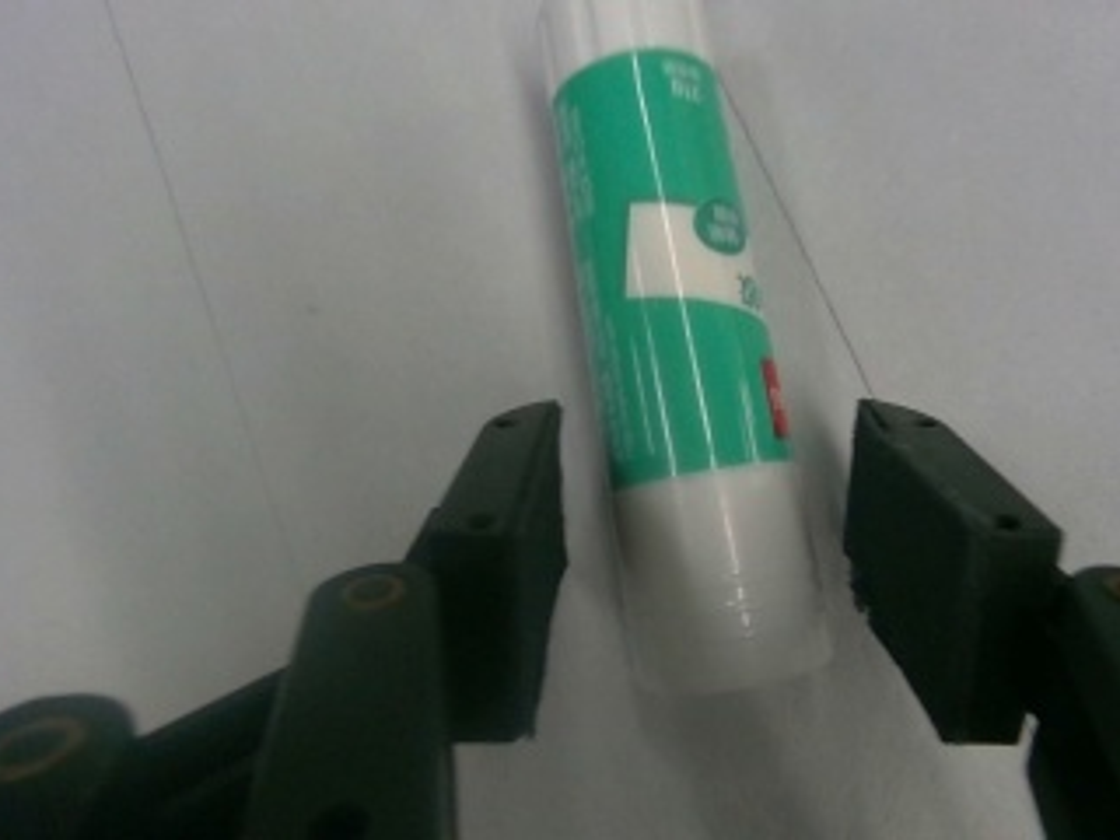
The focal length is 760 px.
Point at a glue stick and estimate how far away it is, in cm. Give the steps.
Pixel: (719, 586)
Edge pixels: (589, 354), (765, 325)
Span in the image = √((765 - 589)² + (354 - 325)²) = 178 px
Real span ≈ 2.2 cm
Distance = focal length · real span / span in the image = 760 · 2.2 / 178 = 9.4 cm
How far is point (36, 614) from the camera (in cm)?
11.3
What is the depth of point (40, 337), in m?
0.12
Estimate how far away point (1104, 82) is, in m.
0.12
